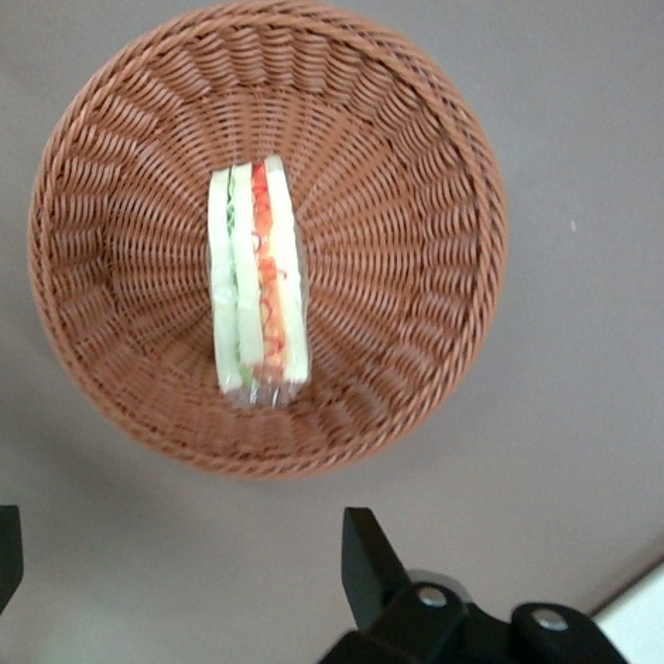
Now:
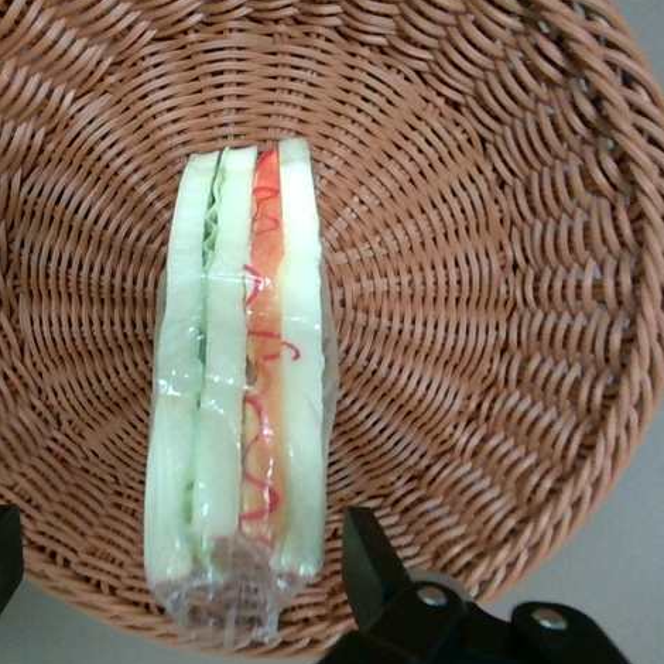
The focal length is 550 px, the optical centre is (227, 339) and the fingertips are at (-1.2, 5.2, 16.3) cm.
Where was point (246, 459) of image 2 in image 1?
[264, 329]
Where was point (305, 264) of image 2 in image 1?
[286, 227]
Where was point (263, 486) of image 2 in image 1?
[274, 340]
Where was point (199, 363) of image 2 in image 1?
[234, 286]
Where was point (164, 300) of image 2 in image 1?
[209, 257]
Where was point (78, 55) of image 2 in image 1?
[138, 121]
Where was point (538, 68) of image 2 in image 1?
[404, 100]
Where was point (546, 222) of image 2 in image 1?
[431, 187]
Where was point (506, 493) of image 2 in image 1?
[427, 355]
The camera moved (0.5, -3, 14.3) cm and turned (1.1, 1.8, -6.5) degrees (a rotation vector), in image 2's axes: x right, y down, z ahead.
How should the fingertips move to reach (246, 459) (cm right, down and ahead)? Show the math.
Match in image 1: (264, 329)
Lens distortion: small
Without the rotation = (264, 329) rotated by (-1.1, -1.8, 6.5) degrees = (247, 343)
Disparity in y = 343 − 459 = -116 px
Pixels from centre = 343 − 339 = 4 px
Depth = (focal length × move down − pixels from centre × move ahead) ÷ disparity = (550 × (-3) − 4 × 14.3) ÷ (-116) = (-1650 − 57.2) ÷ (-116) = -1707.2 ÷ (-116) = 14.7 cm
Right of the camera = (x − centre x) × depth ÷ focal length = (246 − 227) × 14.7 ÷ 550 = 0.5 cm
Down from the camera = (y − centre y) × depth ÷ focal length = (459 − 339) × 14.7 ÷ 550 = 3.2 cm
From the fingertips = (right, down, depth) − fingertips = (0.5, 3.2, 14.7) − (-1.2, 5.2, 16.3) = (1.7, -2.0, -1.6) cm
Would closing now pinch that exact spot? no
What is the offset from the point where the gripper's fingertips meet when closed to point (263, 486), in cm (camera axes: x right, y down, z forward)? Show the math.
Match in image 1: (274, 340)
Lens distortion: small
Without the rotation = (274, 340) rotated by (-1.1, -1.8, 6.5) degrees = (256, 355)
Disparity in y = 355 − 486 = -131 px
Pixels from centre = 355 − 339 = 16 px
Depth = (focal length × move down − pixels from centre × move ahead) ÷ disparity = (550 × (-3) − 16 × 14.3) ÷ (-131) = (-1650 − 228.8) ÷ (-131) = -1878.8 ÷ (-131) = 14.3 cm
Right of the camera = (x − centre x) × depth ÷ focal length = (263 − 227) × 14.3 ÷ 550 = 0.9 cm
Down from the camera = (y − centre y) × depth ÷ focal length = (486 − 339) × 14.3 ÷ 550 = 3.8 cm
From the fingertips = (right, down, depth) − fingertips = (0.9, 3.8, 14.3) − (-1.2, 5.2, 16.3) = (2.1, -1.4, -2.0) cm
Would closing now pinch that exact spot? maybe
